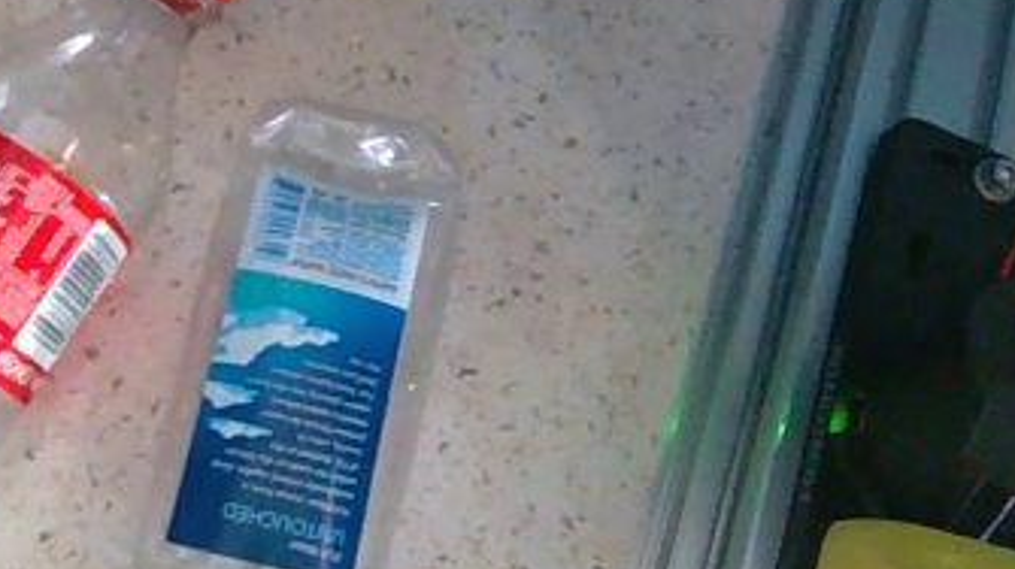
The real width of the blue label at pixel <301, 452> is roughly 1.5 inches.
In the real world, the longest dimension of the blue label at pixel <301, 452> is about 3.4 inches.
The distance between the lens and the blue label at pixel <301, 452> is 10.0 inches.
